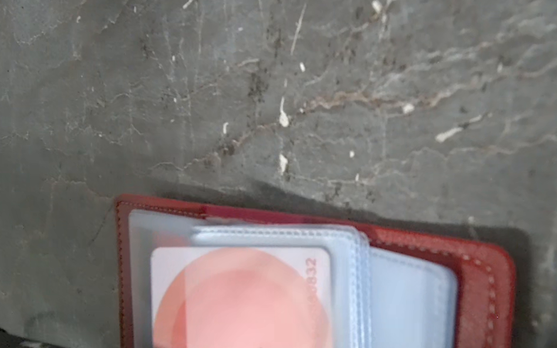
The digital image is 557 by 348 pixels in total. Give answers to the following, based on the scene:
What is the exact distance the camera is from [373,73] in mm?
98

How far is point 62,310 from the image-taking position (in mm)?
262

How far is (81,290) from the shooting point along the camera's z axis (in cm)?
24.0

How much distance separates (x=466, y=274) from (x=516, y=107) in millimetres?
34

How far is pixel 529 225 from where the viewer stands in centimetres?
7.0

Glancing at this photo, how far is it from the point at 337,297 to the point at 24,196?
0.922 ft

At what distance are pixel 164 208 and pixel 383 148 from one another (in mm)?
103

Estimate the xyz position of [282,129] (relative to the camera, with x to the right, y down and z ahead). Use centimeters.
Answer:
(0.2, -1.2, 12.2)

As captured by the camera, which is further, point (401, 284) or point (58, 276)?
point (58, 276)

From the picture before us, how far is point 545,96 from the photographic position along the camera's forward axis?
0.068m

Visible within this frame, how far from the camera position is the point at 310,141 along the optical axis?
11.4 cm

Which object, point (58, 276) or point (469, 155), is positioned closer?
point (469, 155)

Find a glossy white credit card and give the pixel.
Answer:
(250, 341)

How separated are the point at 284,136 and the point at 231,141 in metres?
0.026

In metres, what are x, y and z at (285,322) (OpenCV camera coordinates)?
(0.002, 0.035, 0.100)

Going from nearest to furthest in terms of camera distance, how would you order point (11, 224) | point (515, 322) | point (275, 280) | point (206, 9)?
point (515, 322), point (275, 280), point (206, 9), point (11, 224)

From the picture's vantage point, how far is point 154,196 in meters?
0.179

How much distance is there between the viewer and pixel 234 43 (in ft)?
0.455
